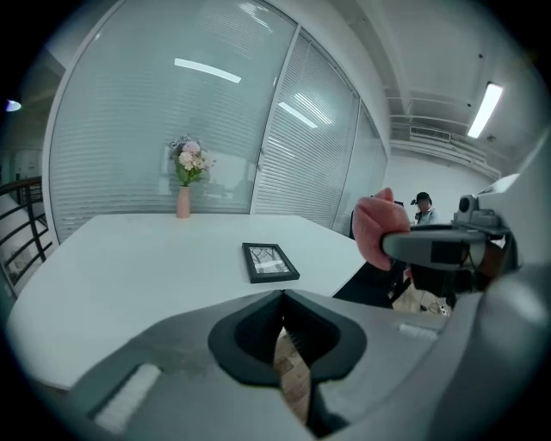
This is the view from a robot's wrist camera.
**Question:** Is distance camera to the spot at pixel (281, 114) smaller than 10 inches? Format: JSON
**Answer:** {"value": false}

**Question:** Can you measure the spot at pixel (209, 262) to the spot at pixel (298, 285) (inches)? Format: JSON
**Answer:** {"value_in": 8}

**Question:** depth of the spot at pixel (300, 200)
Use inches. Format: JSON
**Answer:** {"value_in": 38}

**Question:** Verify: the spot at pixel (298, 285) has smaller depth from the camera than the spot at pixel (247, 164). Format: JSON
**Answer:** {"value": true}

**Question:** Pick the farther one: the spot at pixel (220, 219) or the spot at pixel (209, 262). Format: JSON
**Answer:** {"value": "spot at pixel (220, 219)"}

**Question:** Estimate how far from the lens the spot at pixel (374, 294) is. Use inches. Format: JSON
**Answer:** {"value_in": 31}

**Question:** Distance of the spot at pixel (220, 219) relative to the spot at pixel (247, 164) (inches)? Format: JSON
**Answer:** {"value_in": 13}

